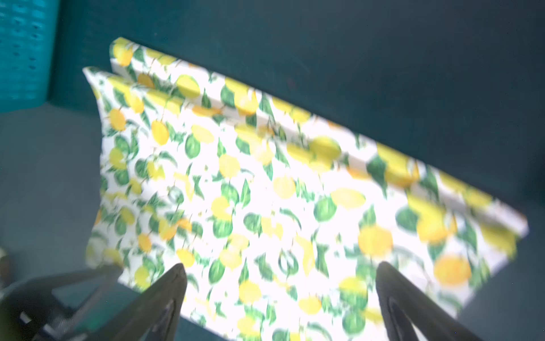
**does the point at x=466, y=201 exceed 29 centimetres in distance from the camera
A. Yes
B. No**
B

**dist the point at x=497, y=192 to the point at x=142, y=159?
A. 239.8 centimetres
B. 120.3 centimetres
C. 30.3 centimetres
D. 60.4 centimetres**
C

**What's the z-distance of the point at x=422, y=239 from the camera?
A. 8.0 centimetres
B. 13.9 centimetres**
B

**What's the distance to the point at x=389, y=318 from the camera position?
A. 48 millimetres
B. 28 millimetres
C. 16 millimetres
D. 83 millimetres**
D

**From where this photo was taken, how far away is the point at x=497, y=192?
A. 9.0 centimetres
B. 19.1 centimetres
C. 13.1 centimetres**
C

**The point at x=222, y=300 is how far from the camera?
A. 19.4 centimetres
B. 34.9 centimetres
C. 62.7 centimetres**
A

